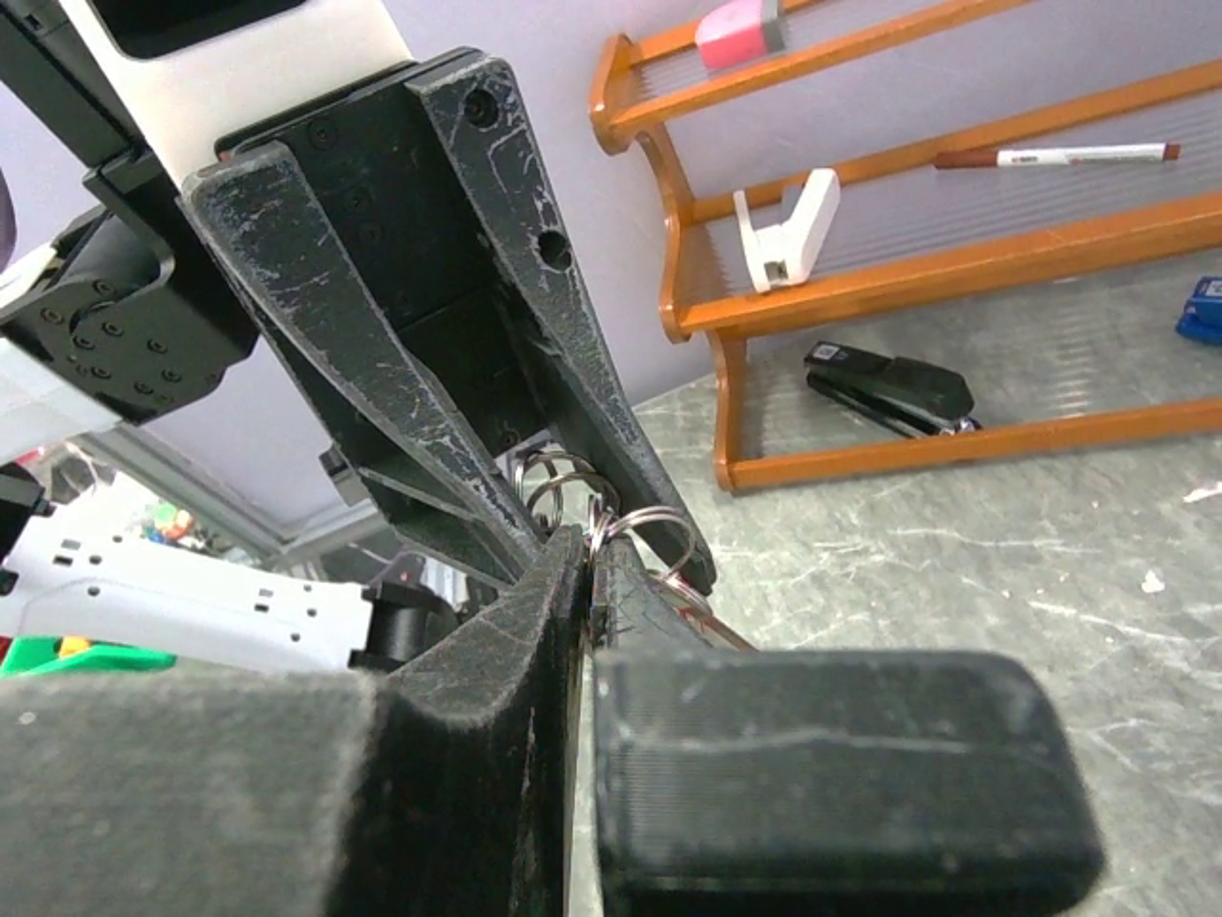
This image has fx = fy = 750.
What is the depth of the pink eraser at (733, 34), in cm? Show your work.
Physical size ≈ 5.3 cm
Endpoints: (695, 37), (781, 32)
Size in pixels = √((781 − 695)² + (37 − 32)²) = 86 px
Depth = focal length × physical size ÷ size in pixels = 750 × 5.3 ÷ 86 = 46.2 cm
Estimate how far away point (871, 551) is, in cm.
55.0
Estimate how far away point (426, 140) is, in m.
0.166
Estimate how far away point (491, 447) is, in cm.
21.3
